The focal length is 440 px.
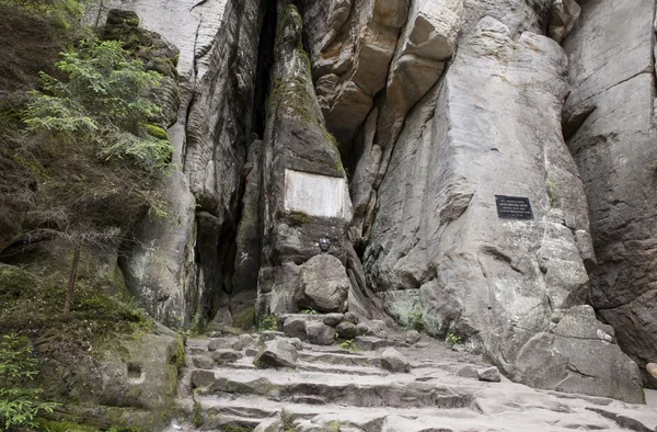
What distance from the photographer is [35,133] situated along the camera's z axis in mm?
6297

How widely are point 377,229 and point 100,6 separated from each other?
31.8ft

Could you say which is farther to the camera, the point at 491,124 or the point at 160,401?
the point at 491,124

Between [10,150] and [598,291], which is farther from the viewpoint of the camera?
[598,291]

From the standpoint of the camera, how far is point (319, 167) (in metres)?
11.8

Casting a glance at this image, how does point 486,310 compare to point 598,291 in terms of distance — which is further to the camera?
point 598,291

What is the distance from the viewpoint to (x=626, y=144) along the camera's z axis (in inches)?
462

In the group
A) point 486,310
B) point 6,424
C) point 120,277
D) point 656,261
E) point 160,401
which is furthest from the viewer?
point 656,261

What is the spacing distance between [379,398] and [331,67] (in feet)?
39.4

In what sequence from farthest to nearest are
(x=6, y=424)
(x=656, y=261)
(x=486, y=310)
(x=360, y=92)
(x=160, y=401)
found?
(x=360, y=92)
(x=656, y=261)
(x=486, y=310)
(x=160, y=401)
(x=6, y=424)

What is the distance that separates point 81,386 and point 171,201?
479cm

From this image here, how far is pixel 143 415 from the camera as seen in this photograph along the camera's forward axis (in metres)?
3.96

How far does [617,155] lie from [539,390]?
8081 mm

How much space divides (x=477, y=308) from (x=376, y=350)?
2129 mm

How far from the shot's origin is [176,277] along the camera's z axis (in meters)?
7.64

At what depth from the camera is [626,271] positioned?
10.9 meters

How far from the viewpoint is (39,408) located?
11.9 ft

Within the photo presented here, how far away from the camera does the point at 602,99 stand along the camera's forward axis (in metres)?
12.9

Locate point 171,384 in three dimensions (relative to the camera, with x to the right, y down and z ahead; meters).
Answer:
(-1.58, 1.69, 4.44)

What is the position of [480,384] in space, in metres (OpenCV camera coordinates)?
(2.22, 2.46, 6.44)

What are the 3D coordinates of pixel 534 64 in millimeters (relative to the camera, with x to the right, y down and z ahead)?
(5761, -4233, 12281)

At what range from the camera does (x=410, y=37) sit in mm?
11930

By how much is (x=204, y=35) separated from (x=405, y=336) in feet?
30.7
